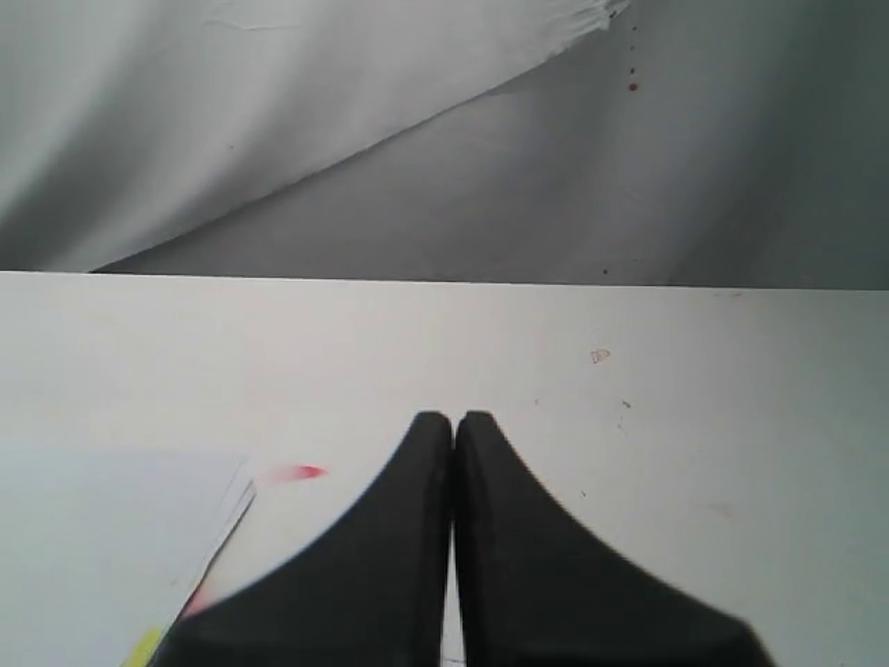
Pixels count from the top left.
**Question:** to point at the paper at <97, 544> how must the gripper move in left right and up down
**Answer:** 0.196 m to the left and 0.192 m down to line up with the paper at <97, 544>.

